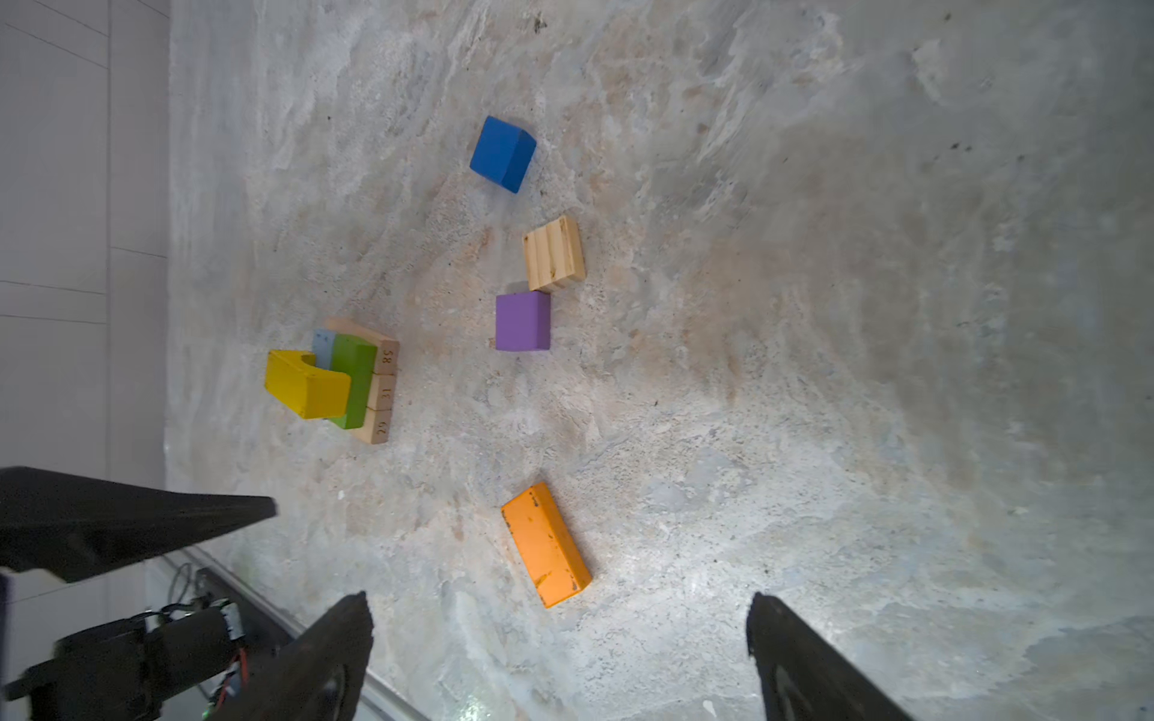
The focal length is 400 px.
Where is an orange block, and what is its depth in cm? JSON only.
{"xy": [543, 539], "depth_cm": 22.6}
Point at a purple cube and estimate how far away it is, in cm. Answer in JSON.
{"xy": [523, 309], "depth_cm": 22.8}
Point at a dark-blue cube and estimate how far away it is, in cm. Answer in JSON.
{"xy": [506, 146], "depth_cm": 23.1}
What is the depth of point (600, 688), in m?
0.225
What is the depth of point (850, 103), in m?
0.161
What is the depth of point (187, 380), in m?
0.523
